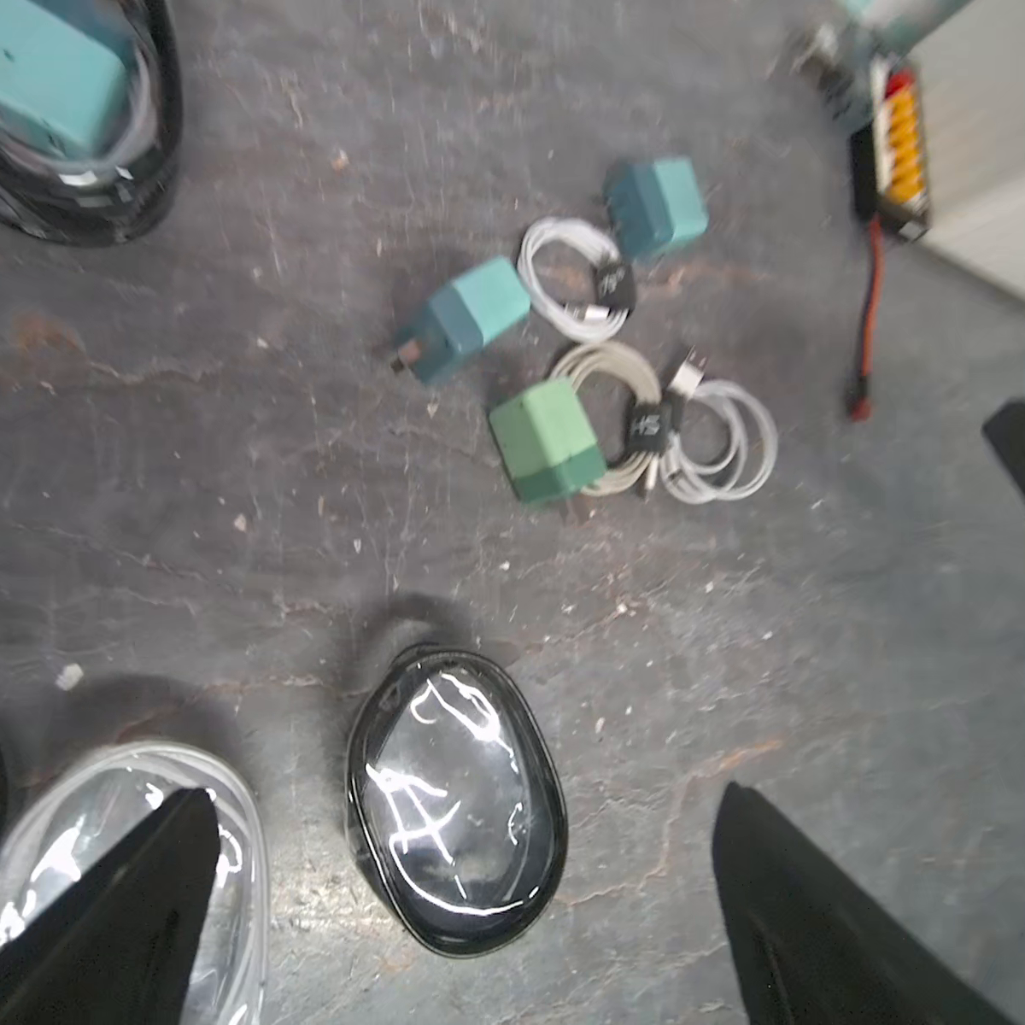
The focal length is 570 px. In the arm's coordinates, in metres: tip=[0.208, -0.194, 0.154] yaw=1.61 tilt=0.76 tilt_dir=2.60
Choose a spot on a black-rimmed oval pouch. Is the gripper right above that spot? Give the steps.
Black-rimmed oval pouch: at (455, 797)
Going straight down, the gripper lands at: (286, 689)
Gap right in the image ≈ 0.072 m
Gap up in the image ≈ -0.047 m
Image right, in the arm's axes = (cos(yaw), sin(yaw)) = (cos(1.61), sin(1.61)) = (-0.039, 0.999)
Image up, in the arm's axes = (-sin(yaw), cos(yaw)) = (-0.999, -0.039)
Move = gap right · image right + gap up · image up = 0.072 · (-0.039, 0.999) + (-0.047) · (-0.999, -0.039) = (0.044, 0.074) m
Target = tip + move = (0.208, -0.194) + (0.044, 0.074) = (0.252, -0.120) m
Length of the move = √(0.044² + 0.074²) = 0.086 m
Lined up (within 0.02 m)? 0.086 ≥ 0.02, so no
